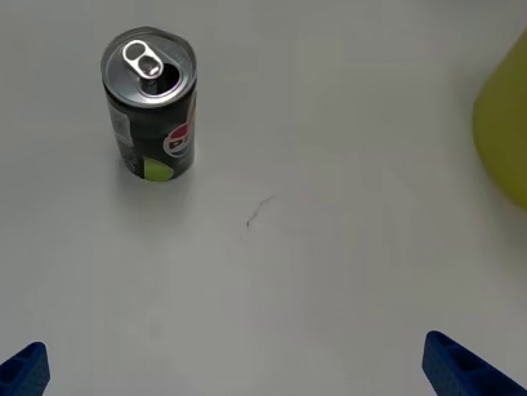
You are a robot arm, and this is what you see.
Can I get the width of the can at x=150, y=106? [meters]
0.047 meters.
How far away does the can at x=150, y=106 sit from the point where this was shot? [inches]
10.4 inches.
